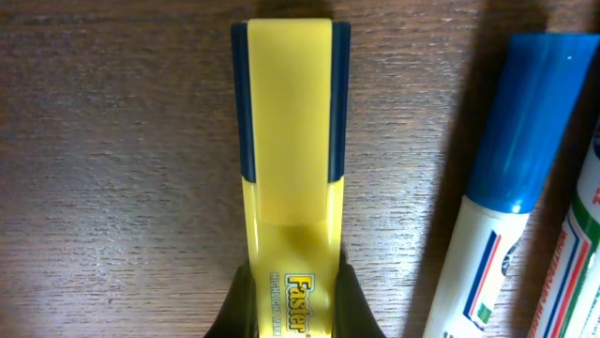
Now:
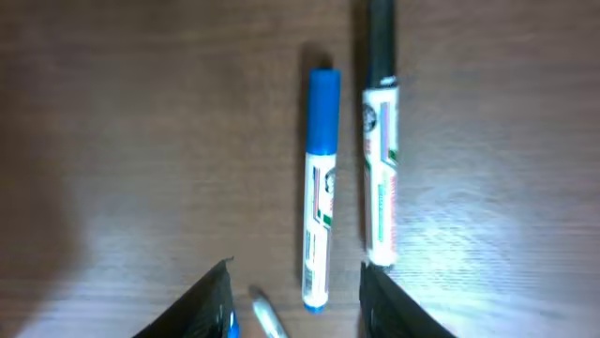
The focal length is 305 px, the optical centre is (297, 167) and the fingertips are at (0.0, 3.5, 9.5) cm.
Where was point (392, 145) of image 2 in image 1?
out of view
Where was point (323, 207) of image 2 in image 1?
[487, 296]
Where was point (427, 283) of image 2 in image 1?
out of view
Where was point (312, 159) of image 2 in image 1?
[492, 218]
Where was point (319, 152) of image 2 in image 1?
[506, 207]
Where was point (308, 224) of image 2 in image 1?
[451, 320]
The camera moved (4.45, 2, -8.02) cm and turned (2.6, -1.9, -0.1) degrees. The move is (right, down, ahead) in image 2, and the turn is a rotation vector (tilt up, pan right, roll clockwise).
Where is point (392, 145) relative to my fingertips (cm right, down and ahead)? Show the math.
Match in image 1: out of view, so can't triangulate
Depth ≈ 14.2 cm
Right of the camera = (x - centre x) · depth / focal length = (392 - 297) · 14.2 / 305 = 4.4 cm
Down from the camera = (y - centre y) · depth / focal length = (145 - 167) · 14.2 / 305 = -1.0 cm
From the fingertips = (right, down, depth) - fingertips = (4.4, -1.0, 14.2) - (0.0, 3.5, 9.5) = (4.4, -4.5, 4.7) cm
Between the fingers? no
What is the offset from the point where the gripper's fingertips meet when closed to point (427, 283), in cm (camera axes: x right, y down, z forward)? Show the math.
Match in image 1: out of view, so can't triangulate
Depth ≈ 18.8 cm
Right of the camera = (x - centre x) · depth / focal length = (427 - 297) · 18.8 / 305 = 8.0 cm
Down from the camera = (y - centre y) · depth / focal length = (283 - 167) · 18.8 / 305 = 7.2 cm
From the fingertips = (right, down, depth) - fingertips = (8.0, 7.2, 18.8) - (0.0, 3.5, 9.5) = (8.0, 3.7, 9.3) cm
Between the fingers? no
